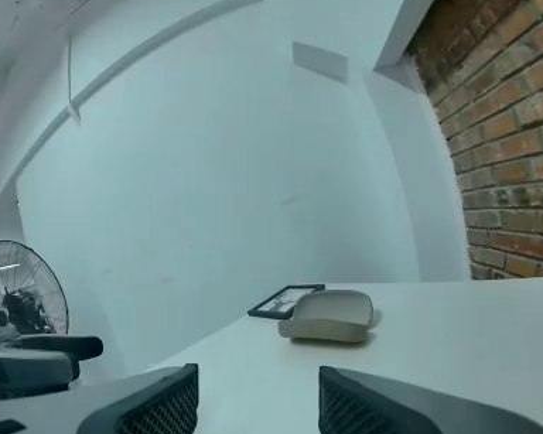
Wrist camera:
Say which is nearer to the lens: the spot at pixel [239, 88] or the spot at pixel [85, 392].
spot at pixel [85, 392]
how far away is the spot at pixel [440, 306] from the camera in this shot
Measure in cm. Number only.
33.7
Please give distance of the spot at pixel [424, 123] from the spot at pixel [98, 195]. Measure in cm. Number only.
152.5
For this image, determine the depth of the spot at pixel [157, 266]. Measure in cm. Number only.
93.2
